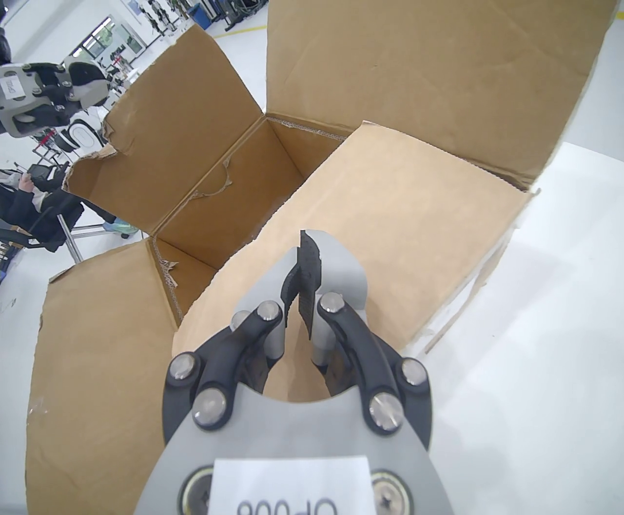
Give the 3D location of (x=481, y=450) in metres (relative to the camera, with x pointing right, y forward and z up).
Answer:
(0.165, 0.191, -0.181)

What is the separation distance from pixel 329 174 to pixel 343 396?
15.9 centimetres

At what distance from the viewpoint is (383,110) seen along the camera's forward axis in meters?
0.180

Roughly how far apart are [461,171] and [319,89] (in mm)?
162

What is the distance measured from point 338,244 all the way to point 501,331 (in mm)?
233

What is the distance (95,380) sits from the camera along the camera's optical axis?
0.562 ft

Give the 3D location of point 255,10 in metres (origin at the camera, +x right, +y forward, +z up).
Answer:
(-0.760, 3.761, 4.139)

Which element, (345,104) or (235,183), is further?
(235,183)

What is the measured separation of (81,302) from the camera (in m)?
0.228

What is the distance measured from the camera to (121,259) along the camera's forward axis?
27.6cm

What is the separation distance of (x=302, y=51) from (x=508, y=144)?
21.0 centimetres

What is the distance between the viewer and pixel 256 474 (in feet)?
0.152

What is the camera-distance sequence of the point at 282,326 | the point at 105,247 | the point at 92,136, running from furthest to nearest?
the point at 105,247
the point at 92,136
the point at 282,326

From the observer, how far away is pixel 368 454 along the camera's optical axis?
0.163 feet

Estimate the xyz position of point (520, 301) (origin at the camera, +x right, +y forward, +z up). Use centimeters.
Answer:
(22.7, 22.4, -5.2)

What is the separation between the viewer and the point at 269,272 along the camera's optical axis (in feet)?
0.356

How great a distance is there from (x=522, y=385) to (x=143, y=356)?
1.098ft

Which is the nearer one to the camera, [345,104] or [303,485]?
[303,485]

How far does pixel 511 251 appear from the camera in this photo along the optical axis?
0.246 m

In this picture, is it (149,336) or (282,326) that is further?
(149,336)

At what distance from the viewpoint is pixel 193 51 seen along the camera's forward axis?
241 millimetres

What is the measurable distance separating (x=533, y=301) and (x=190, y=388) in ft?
1.016

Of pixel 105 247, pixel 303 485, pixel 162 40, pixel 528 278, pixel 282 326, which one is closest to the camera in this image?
pixel 303 485
